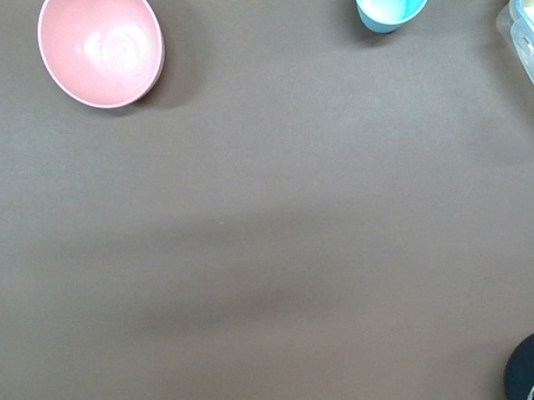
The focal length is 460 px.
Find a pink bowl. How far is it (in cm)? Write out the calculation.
Position in the image: (99, 32)
Opposite edges: (39, 44), (162, 44)
Apparent size = 162 - 39 = 123 px
Physical size ≈ 13.5 cm
Distance from the camera = focal length * physical size / apparent size = 460 * 13.5 / 123 = 50.5 cm
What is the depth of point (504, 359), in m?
0.623
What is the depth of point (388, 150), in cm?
55.8
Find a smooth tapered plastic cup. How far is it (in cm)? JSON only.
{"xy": [387, 2], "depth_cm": 51.4}
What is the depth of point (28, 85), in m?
0.554
